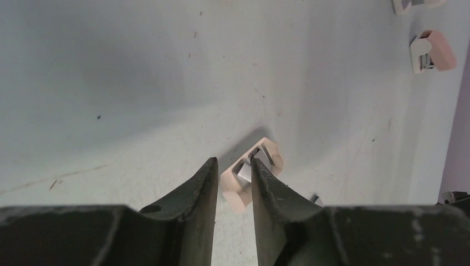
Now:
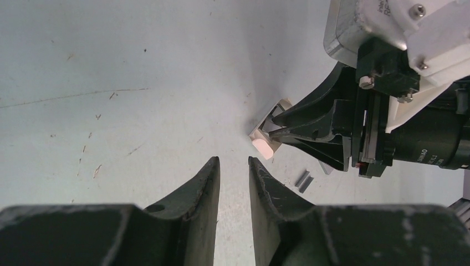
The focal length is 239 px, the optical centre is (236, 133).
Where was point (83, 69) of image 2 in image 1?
[4, 158]
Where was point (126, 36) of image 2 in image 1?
[69, 103]
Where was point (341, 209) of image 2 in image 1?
on the gripper
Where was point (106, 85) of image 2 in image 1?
[43, 173]
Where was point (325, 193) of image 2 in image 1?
hidden
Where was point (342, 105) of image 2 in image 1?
moved
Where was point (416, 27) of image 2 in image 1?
out of view
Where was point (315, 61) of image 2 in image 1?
[314, 96]
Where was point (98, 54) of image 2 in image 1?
[27, 133]
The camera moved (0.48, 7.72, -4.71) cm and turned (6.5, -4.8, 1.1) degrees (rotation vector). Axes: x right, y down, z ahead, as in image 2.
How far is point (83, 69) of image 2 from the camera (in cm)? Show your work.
In image 1: (4, 158)
Lens distortion: small
Corrected for the turn = (4, 158) rotated by (-6.5, 4.8, -1.1) degrees = (37, 187)
Shift in y = 187 − 69 = 118 px
Pixels from centre = 187 − 133 = 54 px
Depth = (focal length × move down − pixels from centre × move ahead) ÷ shift = (239 × 7.72 − 54 × (-4.71)) ÷ 118 = (1845.08 − (-254.34)) ÷ 118 = 2099.42 ÷ 118 = 17.8 cm
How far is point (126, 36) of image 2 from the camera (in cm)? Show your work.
In image 1: (69, 103)
Lens distortion: small
Corrected for the turn = (69, 103) rotated by (-6.5, 4.8, -1.1) degrees = (98, 134)
Shift in y = 134 − 36 = 98 px
Pixels from centre = 134 − 133 = 1 px
Depth = (focal length × move down − pixels from centre × move ahead) ÷ shift = (239 × 7.72 − 1 × (-4.71)) ÷ 98 = (1845.08 − (-4.71)) ÷ 98 = 1849.79 ÷ 98 = 18.9 cm
